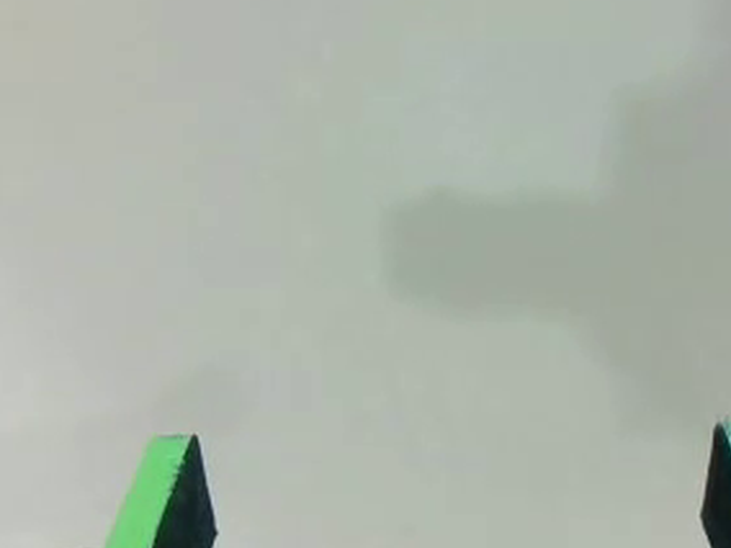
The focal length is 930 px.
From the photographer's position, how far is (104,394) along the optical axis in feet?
1.123

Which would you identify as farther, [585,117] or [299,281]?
[299,281]

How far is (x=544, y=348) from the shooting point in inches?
11.72

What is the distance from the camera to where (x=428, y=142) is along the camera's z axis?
290mm

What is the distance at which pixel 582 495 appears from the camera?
12.10 inches

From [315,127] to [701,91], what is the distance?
4.82 inches

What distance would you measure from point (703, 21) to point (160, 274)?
0.656 feet

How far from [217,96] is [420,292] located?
0.305 feet

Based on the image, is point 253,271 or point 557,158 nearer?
point 557,158

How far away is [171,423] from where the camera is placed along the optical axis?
0.338 m

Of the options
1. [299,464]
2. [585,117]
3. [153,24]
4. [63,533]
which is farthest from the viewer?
[63,533]

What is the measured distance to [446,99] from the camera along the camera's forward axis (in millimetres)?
285

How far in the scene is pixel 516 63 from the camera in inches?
10.92

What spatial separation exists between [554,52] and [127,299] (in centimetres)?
17.2

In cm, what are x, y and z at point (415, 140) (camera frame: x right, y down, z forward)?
(1.6, -4.2, 29.1)

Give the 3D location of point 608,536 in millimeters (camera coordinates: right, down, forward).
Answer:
(83, 93, 309)

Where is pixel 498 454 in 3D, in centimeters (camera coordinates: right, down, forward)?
(4.4, 6.2, 31.1)

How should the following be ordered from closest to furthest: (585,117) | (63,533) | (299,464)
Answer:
(585,117) < (299,464) < (63,533)

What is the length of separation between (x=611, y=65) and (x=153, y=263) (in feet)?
0.556

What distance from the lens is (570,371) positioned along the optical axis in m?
0.298

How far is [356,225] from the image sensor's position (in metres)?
0.302

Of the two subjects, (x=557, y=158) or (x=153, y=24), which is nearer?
(x=557, y=158)
